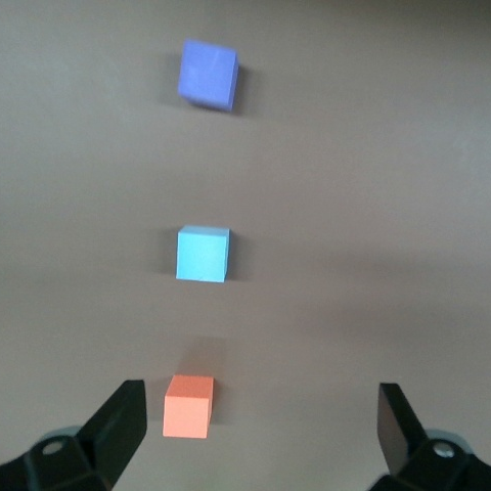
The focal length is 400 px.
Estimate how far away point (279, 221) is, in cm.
56.2
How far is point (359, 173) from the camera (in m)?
0.56
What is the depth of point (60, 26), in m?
0.49
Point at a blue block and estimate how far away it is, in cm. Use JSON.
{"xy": [209, 65], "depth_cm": 45.8}
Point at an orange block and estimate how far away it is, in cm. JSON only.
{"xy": [188, 398], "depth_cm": 54.7}
